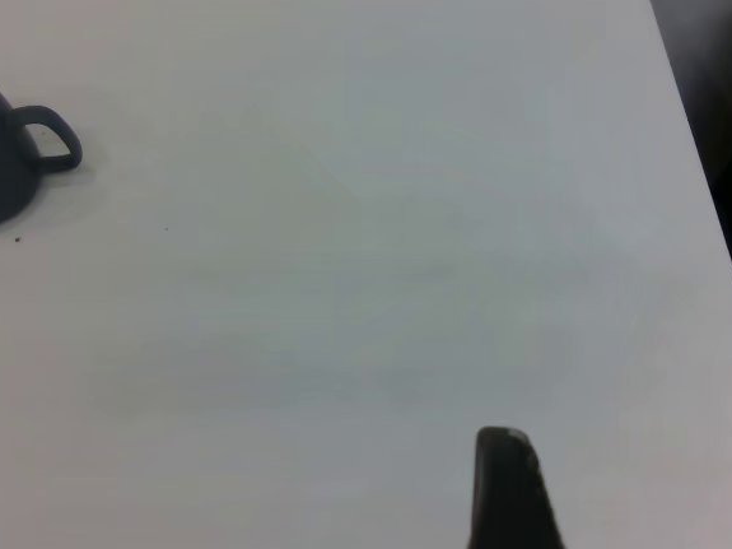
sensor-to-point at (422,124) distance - 625 millimeters
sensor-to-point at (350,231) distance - 571 millimeters
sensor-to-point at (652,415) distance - 495 millimeters
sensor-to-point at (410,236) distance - 568 millimeters
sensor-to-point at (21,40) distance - 681 millimeters
